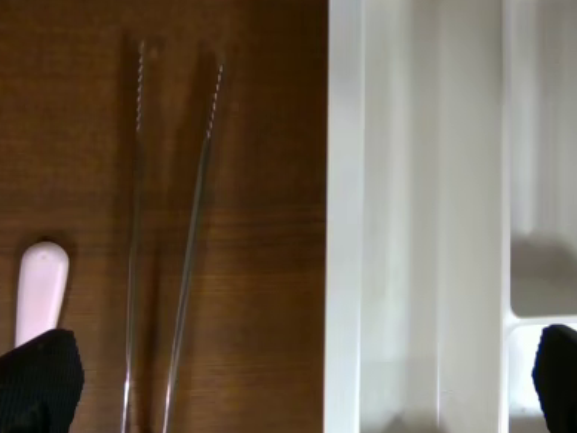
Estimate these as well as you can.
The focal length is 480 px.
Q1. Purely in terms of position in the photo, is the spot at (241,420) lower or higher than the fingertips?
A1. Lower.

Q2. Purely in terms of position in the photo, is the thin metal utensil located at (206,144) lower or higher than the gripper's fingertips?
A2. Higher.

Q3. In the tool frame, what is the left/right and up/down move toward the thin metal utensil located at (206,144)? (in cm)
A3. Left: 5.6 cm / down: 2.3 cm.

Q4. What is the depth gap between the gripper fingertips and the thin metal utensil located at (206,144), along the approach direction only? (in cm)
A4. 17.3 cm.

